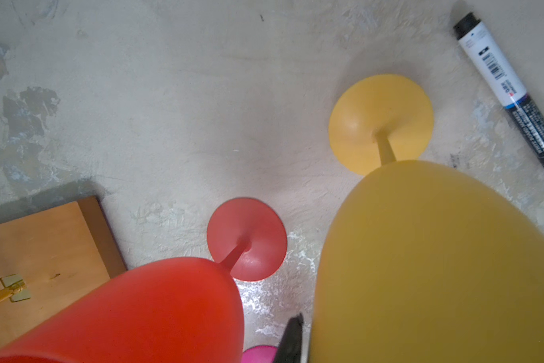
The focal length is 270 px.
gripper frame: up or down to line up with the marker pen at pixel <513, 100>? up
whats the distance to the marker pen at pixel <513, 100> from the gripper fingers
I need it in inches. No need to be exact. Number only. 8
